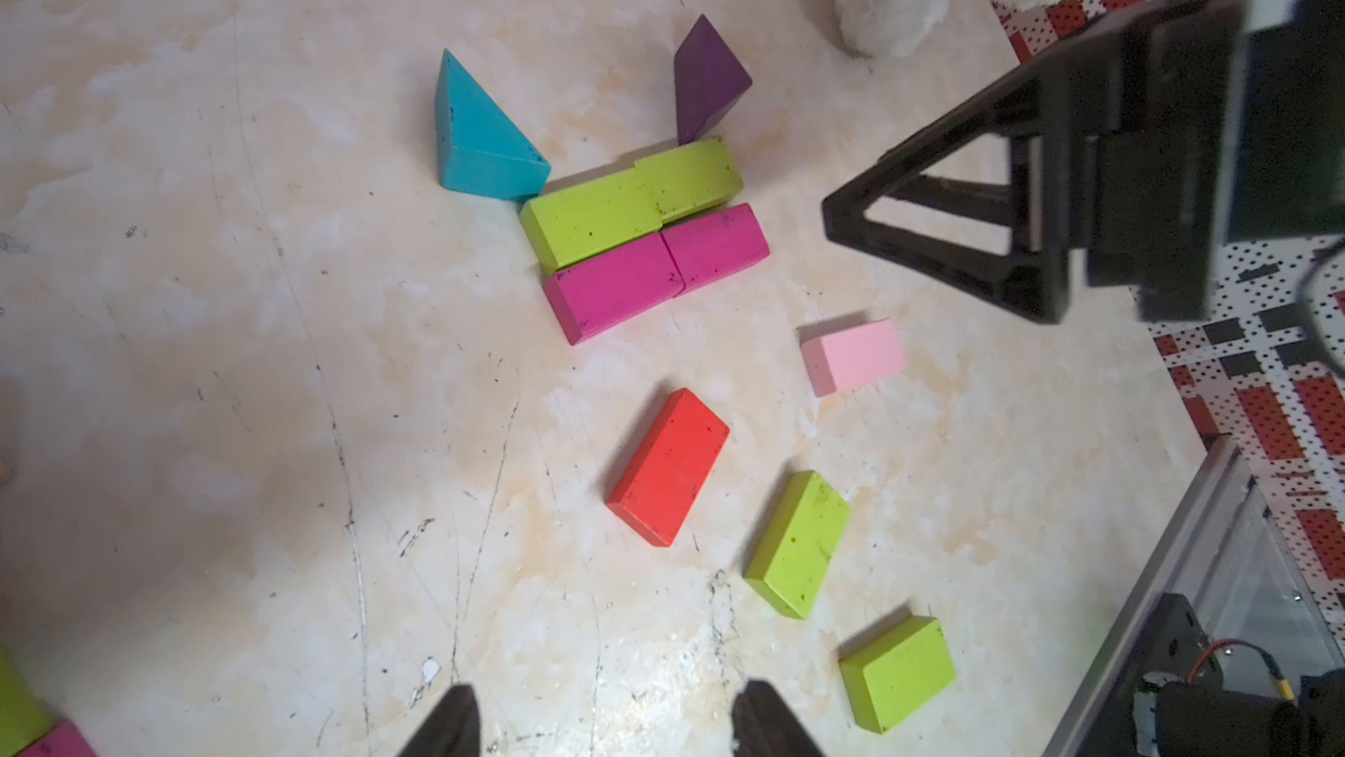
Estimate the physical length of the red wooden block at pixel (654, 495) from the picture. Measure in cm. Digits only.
6
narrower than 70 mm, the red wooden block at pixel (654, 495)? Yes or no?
yes
